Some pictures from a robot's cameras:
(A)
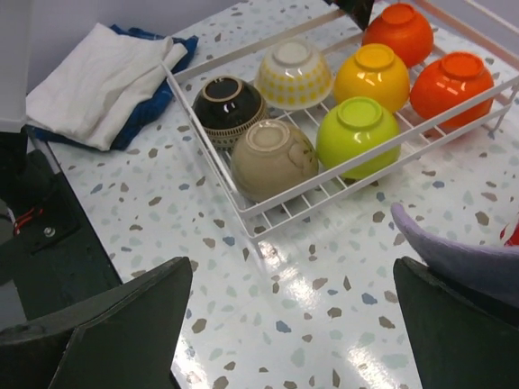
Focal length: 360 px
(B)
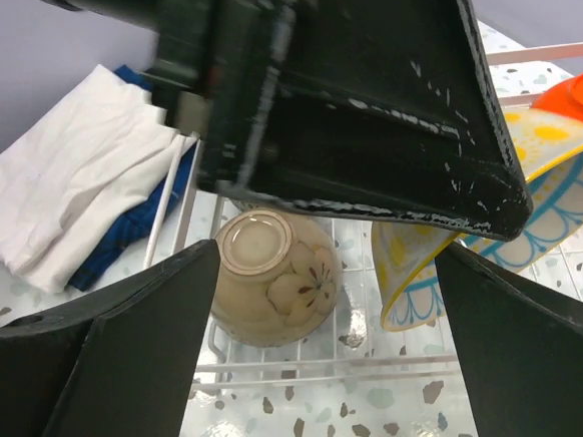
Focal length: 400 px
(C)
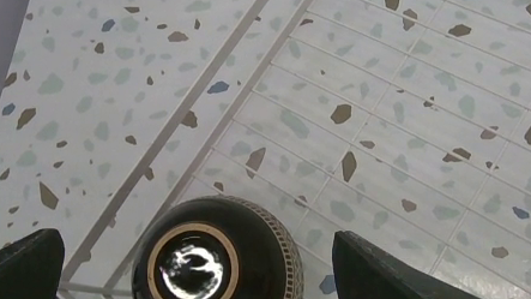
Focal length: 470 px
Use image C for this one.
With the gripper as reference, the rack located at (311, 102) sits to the right.
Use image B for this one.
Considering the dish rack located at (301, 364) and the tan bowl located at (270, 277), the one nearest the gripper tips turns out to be the tan bowl.
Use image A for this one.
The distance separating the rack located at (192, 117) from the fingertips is thirty-five centimetres.
